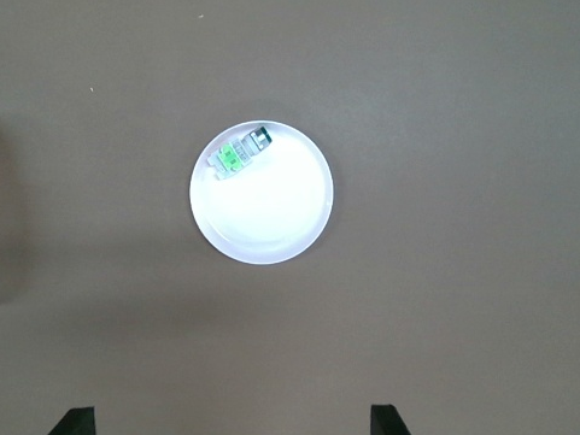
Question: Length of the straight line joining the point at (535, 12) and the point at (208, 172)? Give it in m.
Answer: 0.460

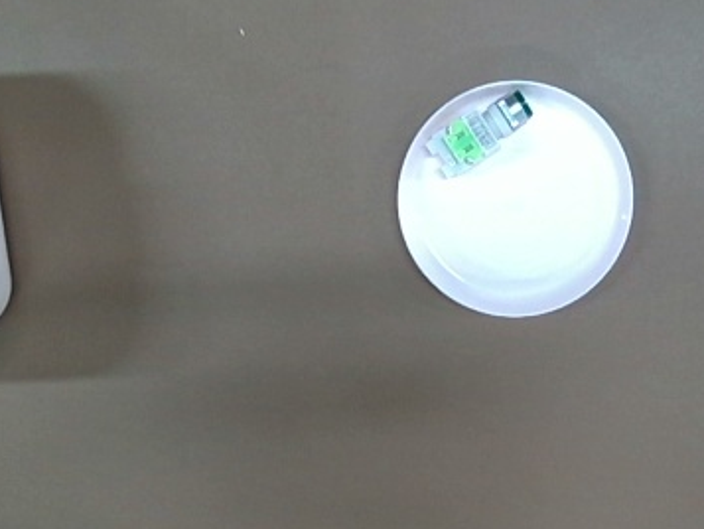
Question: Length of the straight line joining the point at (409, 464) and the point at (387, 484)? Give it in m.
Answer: 0.027

